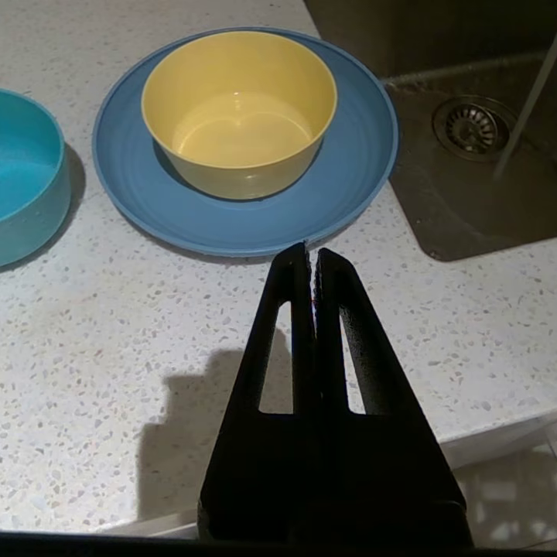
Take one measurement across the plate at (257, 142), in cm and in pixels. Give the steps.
Real size ~ 20.3 cm
Edge pixels: (92, 142), (397, 142)
Size in the image = 397 - 92 = 305 px
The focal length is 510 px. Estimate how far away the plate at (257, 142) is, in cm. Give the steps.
Depth = focal length * real size / size in the image = 510 * 20.3 / 305 = 33.9 cm
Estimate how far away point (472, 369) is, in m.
0.293
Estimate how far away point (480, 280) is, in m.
0.323
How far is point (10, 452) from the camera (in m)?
0.270
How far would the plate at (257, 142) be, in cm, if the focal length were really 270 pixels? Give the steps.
Depth = focal length * real size / size in the image = 270 * 20.3 / 305 = 18.0 cm
